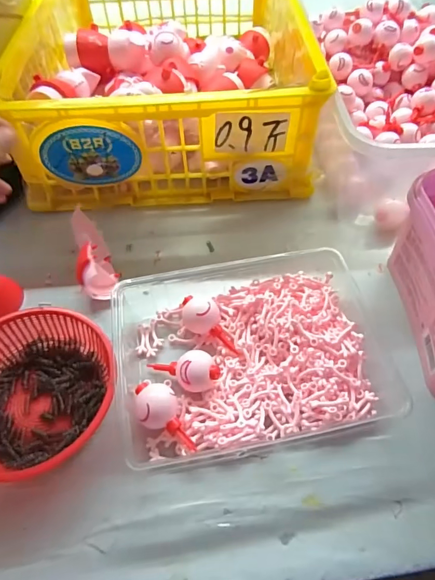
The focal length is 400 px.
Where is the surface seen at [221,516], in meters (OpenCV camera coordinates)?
(0.003, 0.170, 0.312)

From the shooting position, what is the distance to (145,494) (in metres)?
0.320

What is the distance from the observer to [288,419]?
1.110 feet

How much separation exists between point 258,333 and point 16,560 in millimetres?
250

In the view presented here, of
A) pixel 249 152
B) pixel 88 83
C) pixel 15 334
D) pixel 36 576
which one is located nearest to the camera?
pixel 36 576

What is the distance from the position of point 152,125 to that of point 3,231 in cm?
24.0

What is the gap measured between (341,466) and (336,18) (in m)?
0.583

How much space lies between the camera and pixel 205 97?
387mm

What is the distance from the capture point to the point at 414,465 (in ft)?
1.079

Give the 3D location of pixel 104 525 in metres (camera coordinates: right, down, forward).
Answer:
(-0.085, 0.176, 0.314)

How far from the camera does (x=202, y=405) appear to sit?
13.68 inches

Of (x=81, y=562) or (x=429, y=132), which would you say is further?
(x=429, y=132)

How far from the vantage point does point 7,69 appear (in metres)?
0.426

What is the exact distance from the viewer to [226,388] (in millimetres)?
356

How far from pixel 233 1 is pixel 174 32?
11.13 inches

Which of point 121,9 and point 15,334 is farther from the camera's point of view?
point 121,9

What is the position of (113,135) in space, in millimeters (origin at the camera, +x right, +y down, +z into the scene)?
(-109, -162, 414)

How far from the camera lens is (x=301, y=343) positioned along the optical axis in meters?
0.363

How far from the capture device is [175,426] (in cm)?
32.6

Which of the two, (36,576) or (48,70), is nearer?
(36,576)

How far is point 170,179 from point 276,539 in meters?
0.370

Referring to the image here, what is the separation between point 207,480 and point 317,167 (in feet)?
1.250

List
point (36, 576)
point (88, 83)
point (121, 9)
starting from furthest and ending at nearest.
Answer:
point (121, 9), point (88, 83), point (36, 576)
